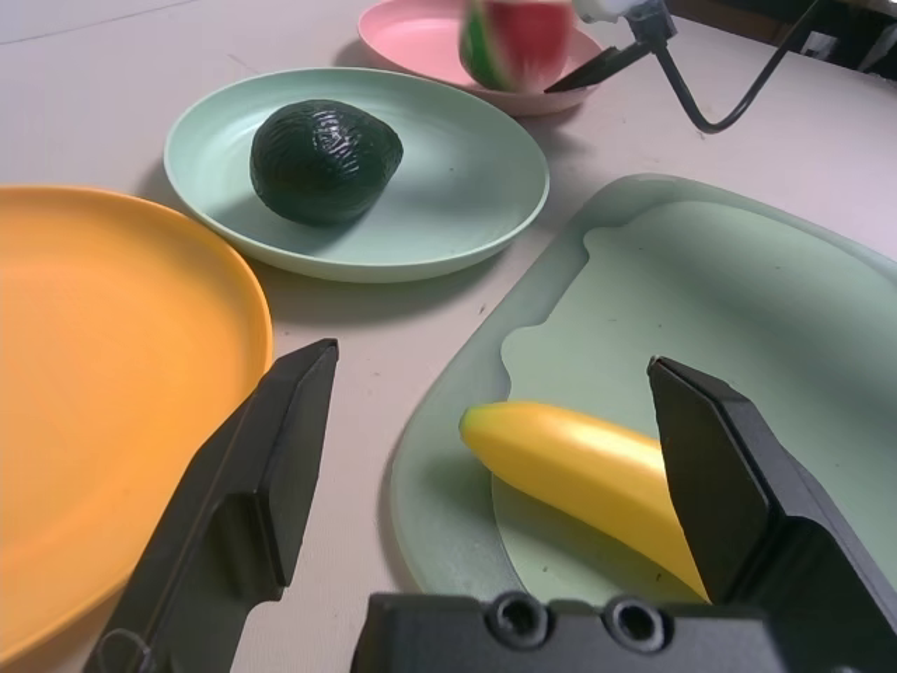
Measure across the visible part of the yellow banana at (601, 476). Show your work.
Actual size ≈ 3.2 cm
Opposite edges: (578, 517), (629, 430)
Size in pixels = √((629 - 578)² + (517 - 430)²) = 101 px
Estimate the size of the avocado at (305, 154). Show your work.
Actual size ≈ 6.2 cm
Opposite edges: (257, 131), (380, 192)
Size in pixels = √((380 - 257)² + (192 - 131)²) = 137 px
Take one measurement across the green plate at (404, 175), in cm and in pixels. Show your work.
Actual size ≈ 19.1 cm
Opposite edges: (167, 175), (547, 175)
Size in pixels = 547 - 167 = 380 px
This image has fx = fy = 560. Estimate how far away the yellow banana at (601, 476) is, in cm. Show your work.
Depth = focal length · actual size / size in pixels = 560 · 3.2 / 101 = 17.7 cm
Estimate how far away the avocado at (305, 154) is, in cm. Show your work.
Depth = focal length · actual size / size in pixels = 560 · 6.2 / 137 = 25.3 cm
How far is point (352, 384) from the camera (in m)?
0.22
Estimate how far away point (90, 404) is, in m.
0.20
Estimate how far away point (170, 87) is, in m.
0.36
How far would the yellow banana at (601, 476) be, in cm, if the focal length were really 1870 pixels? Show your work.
Depth = focal length · actual size / size in pixels = 1870 · 3.2 / 101 = 59.2 cm
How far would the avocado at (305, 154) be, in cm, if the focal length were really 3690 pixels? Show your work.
Depth = focal length · actual size / size in pixels = 3690 · 6.2 / 137 = 167.0 cm
